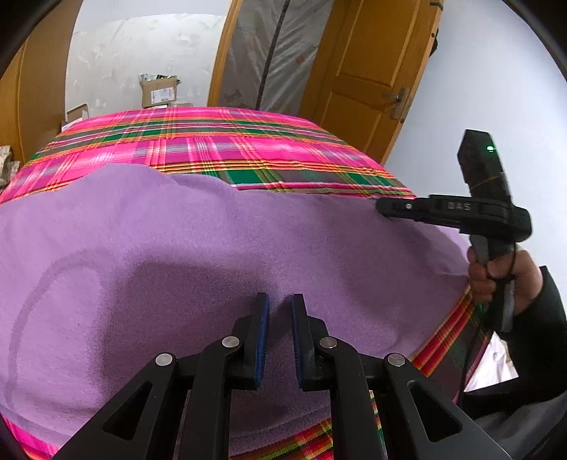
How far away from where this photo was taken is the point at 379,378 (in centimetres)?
6.2

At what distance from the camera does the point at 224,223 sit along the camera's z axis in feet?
0.523

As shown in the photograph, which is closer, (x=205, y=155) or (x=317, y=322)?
(x=317, y=322)

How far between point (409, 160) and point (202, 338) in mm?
1413

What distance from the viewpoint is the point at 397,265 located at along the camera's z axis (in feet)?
0.584

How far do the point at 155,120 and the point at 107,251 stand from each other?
0.412 metres

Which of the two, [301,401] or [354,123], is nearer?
[301,401]

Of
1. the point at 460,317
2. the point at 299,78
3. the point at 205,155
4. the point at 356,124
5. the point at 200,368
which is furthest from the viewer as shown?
the point at 299,78

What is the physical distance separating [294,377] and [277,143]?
37.2cm

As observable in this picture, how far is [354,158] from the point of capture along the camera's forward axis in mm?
425

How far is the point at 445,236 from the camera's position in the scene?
0.256m

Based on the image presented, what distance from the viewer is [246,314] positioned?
4.64 inches

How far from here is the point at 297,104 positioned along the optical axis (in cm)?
163.5

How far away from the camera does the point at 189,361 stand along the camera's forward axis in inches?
2.71

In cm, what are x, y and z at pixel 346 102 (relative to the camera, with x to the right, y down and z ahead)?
(41.3, -91.6, 116.3)

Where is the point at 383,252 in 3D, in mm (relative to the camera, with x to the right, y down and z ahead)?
(92, 8, 184)

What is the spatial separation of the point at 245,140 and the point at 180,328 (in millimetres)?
327

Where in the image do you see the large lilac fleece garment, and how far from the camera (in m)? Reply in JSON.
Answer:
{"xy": [177, 248], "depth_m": 0.131}
